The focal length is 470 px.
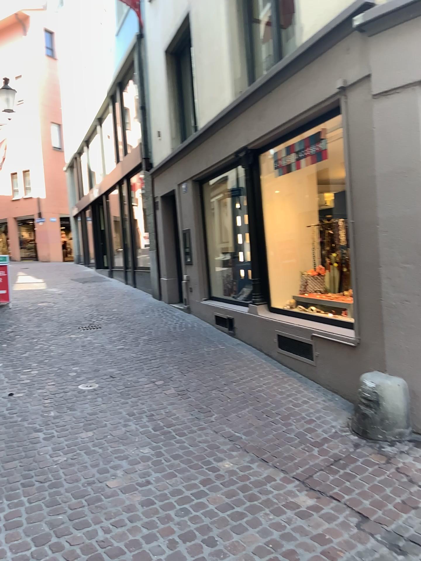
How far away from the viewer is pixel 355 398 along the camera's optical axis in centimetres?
397

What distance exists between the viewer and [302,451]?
11.3ft

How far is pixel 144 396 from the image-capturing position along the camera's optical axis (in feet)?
15.2

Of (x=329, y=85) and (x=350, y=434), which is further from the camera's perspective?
(x=329, y=85)

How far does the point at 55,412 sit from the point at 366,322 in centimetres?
288

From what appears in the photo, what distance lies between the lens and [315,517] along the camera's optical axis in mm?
2691

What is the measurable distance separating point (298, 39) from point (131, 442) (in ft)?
13.1

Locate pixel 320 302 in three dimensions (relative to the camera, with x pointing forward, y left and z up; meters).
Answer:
(4.87, -1.13, -0.25)

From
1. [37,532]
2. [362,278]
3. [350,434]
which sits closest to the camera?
[37,532]

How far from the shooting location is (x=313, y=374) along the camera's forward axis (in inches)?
191

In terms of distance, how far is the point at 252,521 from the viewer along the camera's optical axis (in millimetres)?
2654

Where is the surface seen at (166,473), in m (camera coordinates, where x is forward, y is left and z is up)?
(3.18, 0.30, -1.33)

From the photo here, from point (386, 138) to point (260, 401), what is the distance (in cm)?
254

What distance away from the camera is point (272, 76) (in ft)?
15.8

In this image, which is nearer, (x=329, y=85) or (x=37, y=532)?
(x=37, y=532)

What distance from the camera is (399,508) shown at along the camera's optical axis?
109 inches

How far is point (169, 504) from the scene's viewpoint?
283 cm

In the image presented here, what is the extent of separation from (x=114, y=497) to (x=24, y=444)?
3.65 ft

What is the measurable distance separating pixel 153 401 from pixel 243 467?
1.49 m

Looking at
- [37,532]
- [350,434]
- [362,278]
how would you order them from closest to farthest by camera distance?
[37,532], [350,434], [362,278]

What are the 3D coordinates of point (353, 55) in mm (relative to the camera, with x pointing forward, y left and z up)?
(3777, -1146, 1813)

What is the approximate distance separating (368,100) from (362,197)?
0.74 metres
